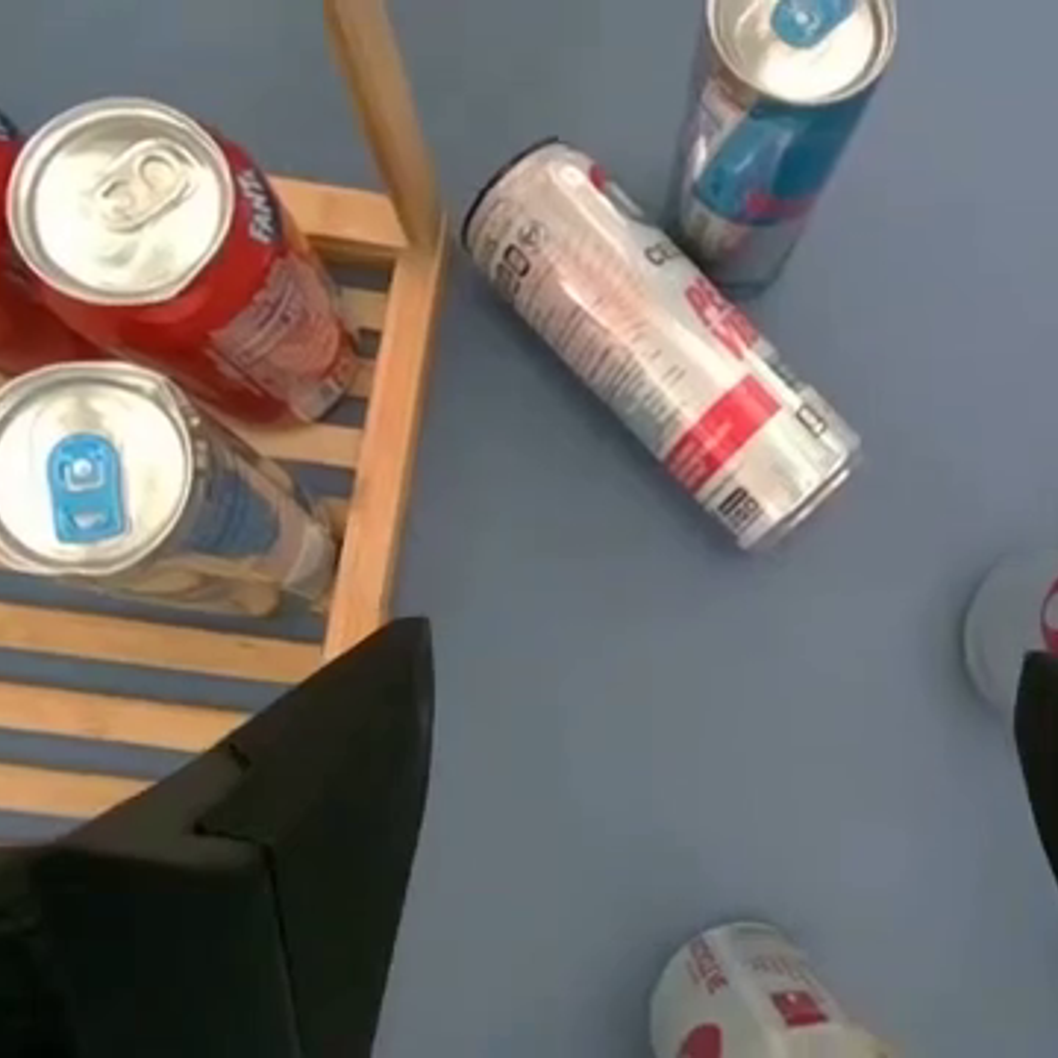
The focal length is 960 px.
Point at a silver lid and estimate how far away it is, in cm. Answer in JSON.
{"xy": [119, 195], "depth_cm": 23.6}
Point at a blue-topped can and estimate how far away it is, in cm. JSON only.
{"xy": [792, 54], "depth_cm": 25.4}
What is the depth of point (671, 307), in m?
0.319
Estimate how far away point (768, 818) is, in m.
0.347
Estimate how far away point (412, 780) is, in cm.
9.3
